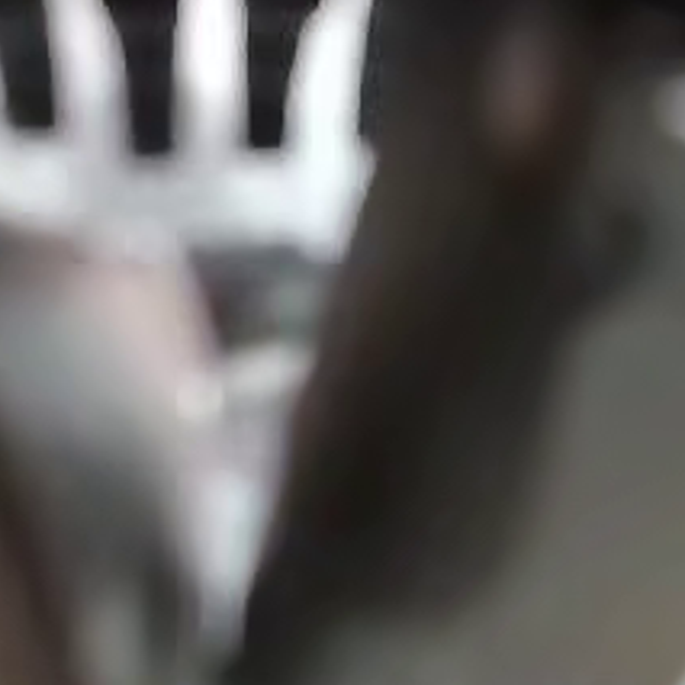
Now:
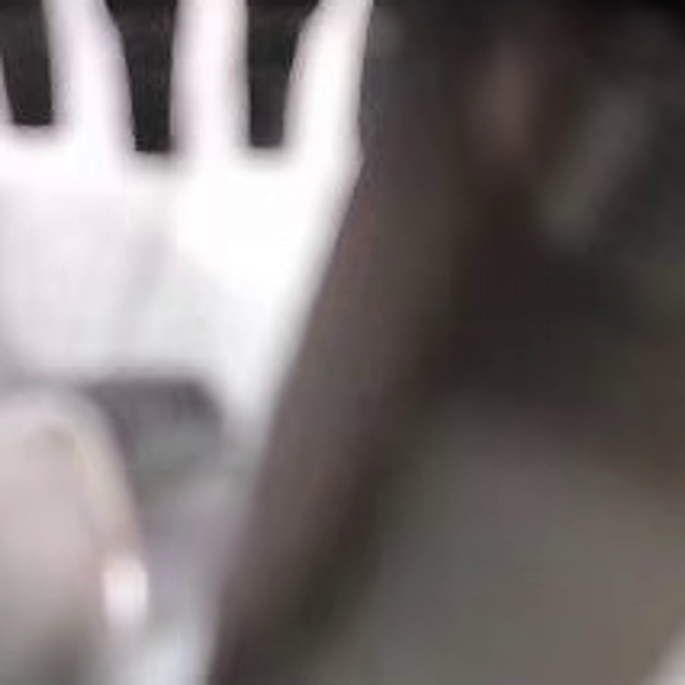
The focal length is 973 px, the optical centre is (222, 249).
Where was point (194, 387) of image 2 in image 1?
[296, 241]
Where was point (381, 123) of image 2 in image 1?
on the gripper
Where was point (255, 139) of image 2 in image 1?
on the gripper
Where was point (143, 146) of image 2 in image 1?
on the gripper
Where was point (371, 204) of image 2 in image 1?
on the gripper
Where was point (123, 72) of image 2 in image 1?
on the gripper
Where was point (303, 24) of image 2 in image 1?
on the gripper
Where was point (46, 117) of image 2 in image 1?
on the gripper
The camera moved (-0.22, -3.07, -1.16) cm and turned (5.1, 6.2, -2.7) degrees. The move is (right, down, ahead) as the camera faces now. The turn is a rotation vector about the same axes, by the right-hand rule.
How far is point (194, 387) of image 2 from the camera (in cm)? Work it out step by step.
Match in image 1: (296, 241)
Lens distortion: small
With the camera's turn undone = (296, 241) rotated by (-5.1, -6.2, 2.7) degrees = (189, 329)
Shift in y = 329 - 387 = -58 px
Pixels from centre = 329 - 249 = 80 px
Depth = (focal length * move down - pixels from centre * move ahead) / shift = (973 * (-3.07) - 80 * (-1.16)) / (-58) = (-2987.11 - (-92.8)) / (-58) = -2894.31 / (-58) = 49.9 cm
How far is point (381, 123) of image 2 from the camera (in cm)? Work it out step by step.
Match in image 1: it moves with the camera, so can't triangulate
Depth by eye ≈ 7.0 cm
